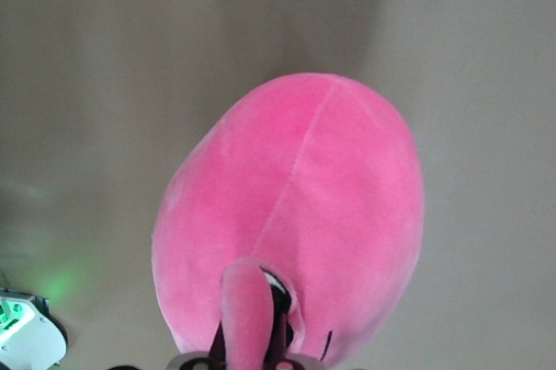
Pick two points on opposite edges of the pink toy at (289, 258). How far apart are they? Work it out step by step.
True size ≈ 12.3 cm
Opposite edges: (188, 156), (368, 339)
Size in the image = √((368 − 188)² + (339 − 156)²) = 257 px
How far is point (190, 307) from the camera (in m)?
0.174
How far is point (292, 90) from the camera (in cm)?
21.4
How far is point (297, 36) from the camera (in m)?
0.468
